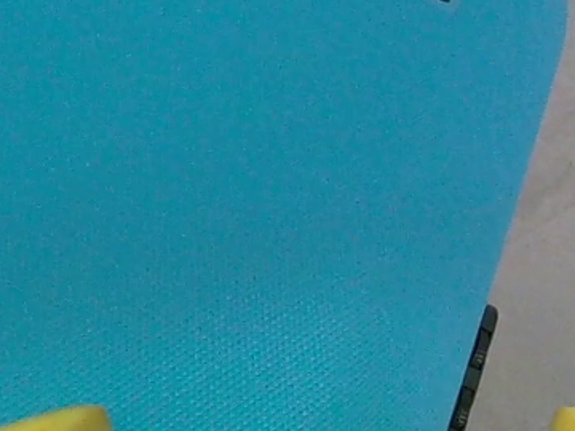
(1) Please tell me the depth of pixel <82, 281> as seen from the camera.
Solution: 0.110 metres
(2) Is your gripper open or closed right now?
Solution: It is open, with its yellow tips far apart.
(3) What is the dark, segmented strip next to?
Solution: It is next to the right edge of the blue textured surface.
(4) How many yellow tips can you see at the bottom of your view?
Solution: There are two yellow tips.
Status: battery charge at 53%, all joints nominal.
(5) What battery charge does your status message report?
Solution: 53%
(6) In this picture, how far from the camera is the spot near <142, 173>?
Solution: 0.118 metres
